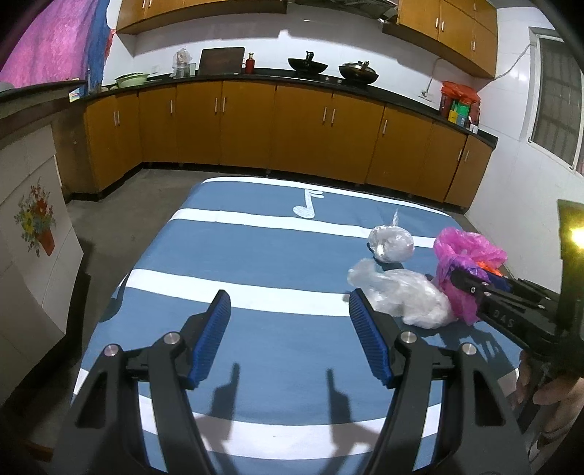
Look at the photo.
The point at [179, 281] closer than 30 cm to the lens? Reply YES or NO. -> YES
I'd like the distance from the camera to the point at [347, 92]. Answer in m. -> 1.232
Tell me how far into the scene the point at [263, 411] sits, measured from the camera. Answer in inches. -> 4.9
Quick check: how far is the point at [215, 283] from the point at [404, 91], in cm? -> 228.0
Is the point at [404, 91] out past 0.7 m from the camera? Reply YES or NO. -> YES
